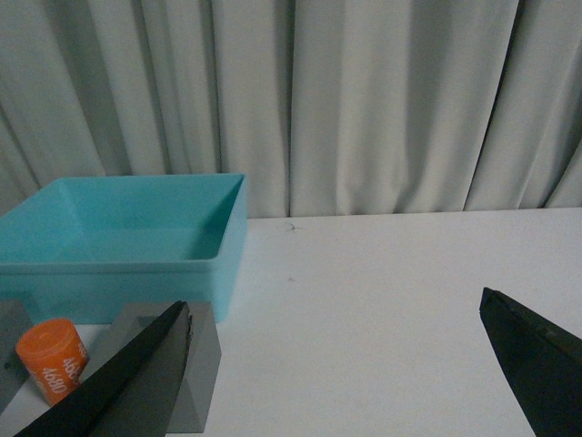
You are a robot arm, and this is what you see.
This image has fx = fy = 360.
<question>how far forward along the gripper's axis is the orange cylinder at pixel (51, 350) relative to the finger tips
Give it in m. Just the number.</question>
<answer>0.143</answer>
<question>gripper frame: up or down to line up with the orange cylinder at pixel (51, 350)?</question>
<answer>down</answer>
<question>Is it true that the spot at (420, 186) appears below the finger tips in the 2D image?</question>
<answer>no</answer>
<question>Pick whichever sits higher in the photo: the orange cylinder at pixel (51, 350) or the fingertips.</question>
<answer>the fingertips</answer>
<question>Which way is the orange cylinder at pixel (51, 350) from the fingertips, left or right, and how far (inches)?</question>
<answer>left: 8.8</answer>
